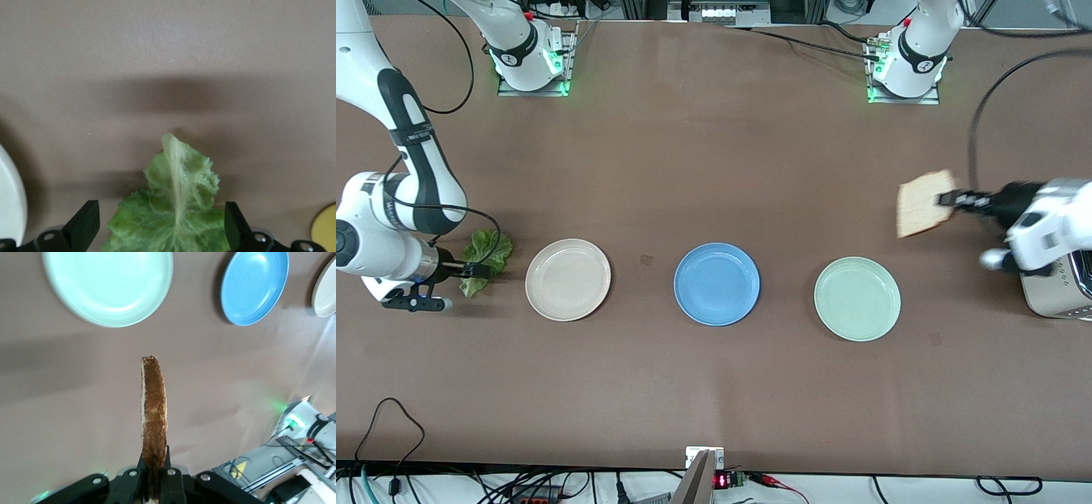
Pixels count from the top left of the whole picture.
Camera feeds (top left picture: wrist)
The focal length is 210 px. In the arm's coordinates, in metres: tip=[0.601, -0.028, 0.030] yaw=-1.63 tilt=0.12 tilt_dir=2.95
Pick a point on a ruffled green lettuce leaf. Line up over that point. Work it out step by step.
Ruffled green lettuce leaf: pixel (172, 217)
Spot straight below the gripper: (165, 193)
Offset right in the image: about 0.005 m
Offset up in the image: about -0.025 m
Image right, in the arm's axes = (cos(yaw), sin(yaw)) = (cos(-1.63), sin(-1.63)) = (-0.059, -0.998)
Image up, in the arm's axes = (-sin(yaw), cos(yaw)) = (0.998, -0.059)
Move = offset right * image right + offset up * image up = 0.005 * (-0.059, -0.998) + (-0.025) * (0.998, -0.059) = (-0.025, -0.004) m
Goal = tip + move = (0.601, -0.028) + (-0.025, -0.004) = (0.576, -0.032) m
Distance to move = sqrt((-0.025)^2 + (-0.004)^2) = 0.025 m
Already lined up (within 0.02 m)? 0.025 >= 0.02, so no
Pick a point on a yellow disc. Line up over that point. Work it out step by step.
Yellow disc: pixel (334, 230)
Spot straight below the gripper: (165, 193)
Offset right in the image: about 0.146 m
Offset up in the image: about -0.034 m
Image right, in the arm's axes = (cos(yaw), sin(yaw)) = (cos(-1.63), sin(-1.63)) = (-0.059, -0.998)
Image up, in the arm's axes = (-sin(yaw), cos(yaw)) = (0.998, -0.059)
Move = offset right * image right + offset up * image up = 0.146 * (-0.059, -0.998) + (-0.034) * (0.998, -0.059) = (-0.043, -0.144) m
Goal = tip + move = (0.601, -0.028) + (-0.043, -0.144) = (0.558, -0.172) m
Distance to move = sqrt((-0.043)^2 + (-0.144)^2) = 0.150 m
Already lined up (within 0.02 m)? 0.150 >= 0.02, so no
